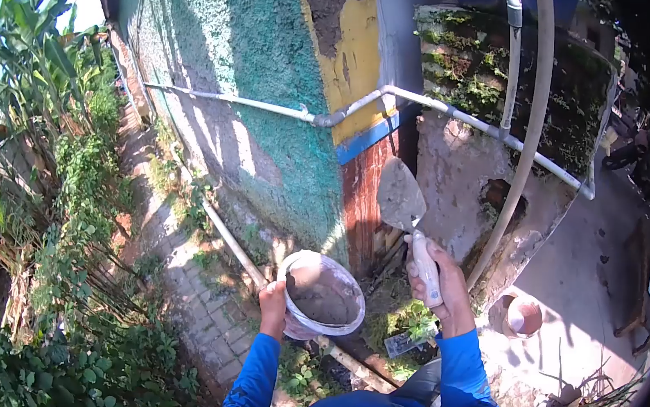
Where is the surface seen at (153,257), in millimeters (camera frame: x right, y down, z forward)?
(-1576, 523, 1920)

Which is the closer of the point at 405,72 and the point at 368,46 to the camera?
the point at 368,46

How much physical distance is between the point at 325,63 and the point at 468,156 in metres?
0.493

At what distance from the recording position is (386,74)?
2.390ft

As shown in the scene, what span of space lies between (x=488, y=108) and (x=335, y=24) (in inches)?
17.88

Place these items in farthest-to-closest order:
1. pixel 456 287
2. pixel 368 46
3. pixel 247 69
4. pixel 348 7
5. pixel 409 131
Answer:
pixel 409 131, pixel 247 69, pixel 368 46, pixel 348 7, pixel 456 287

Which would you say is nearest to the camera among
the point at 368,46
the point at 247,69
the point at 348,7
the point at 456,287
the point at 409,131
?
the point at 456,287

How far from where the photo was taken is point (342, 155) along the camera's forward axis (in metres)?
0.724

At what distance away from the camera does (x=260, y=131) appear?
98.4cm

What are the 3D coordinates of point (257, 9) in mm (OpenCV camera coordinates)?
(-178, -538, 531)

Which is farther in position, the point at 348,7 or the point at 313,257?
the point at 313,257

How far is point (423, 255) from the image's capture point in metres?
0.377

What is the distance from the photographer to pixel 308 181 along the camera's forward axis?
95.2cm

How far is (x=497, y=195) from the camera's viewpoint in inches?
26.83

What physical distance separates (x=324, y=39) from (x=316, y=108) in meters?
0.189

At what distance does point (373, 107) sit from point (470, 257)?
71.2 cm

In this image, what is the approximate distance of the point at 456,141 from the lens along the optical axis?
67.0 centimetres

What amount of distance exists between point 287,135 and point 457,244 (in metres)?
0.799

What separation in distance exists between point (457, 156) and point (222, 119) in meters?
1.226

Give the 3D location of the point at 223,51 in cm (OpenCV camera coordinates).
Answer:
(-39.1, -59.5, 80.1)

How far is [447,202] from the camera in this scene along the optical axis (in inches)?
33.89

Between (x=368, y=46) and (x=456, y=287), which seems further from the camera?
(x=368, y=46)

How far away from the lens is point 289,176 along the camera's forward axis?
104.5cm
